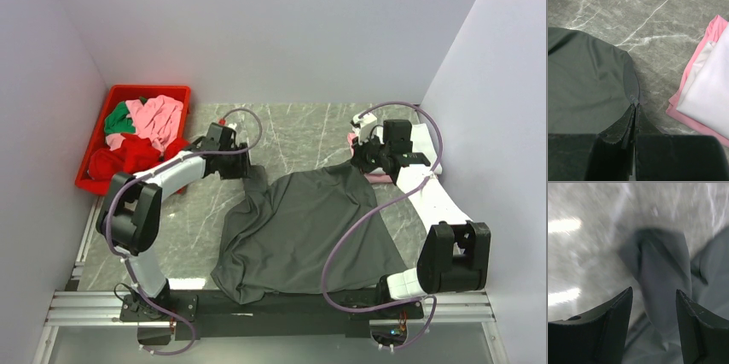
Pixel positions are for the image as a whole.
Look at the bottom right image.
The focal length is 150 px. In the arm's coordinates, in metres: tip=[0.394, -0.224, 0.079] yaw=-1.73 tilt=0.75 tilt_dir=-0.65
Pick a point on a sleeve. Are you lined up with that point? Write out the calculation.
Sleeve: pixel (662, 273)
Going straight down, the gripper lands at: (638, 277)
Offset right in the image ≈ 0.035 m
Offset up in the image ≈ 0.004 m
Image right, in the arm's axes = (cos(yaw), sin(yaw)) = (cos(-1.73), sin(-1.73)) = (-0.159, -0.987)
Image up, in the arm's axes = (-sin(yaw), cos(yaw)) = (0.987, -0.159)
Move = offset right · image right + offset up · image up = 0.035 · (-0.159, -0.987) + 0.004 · (0.987, -0.159) = (-0.002, -0.035) m
New position = tip + move = (0.394, -0.224) + (-0.002, -0.035) = (0.392, -0.259) m
Length of the move = √((-0.002)² + (-0.035)²) = 0.035 m
Lined up (within 0.02 m)? 0.035 ≥ 0.02, so no
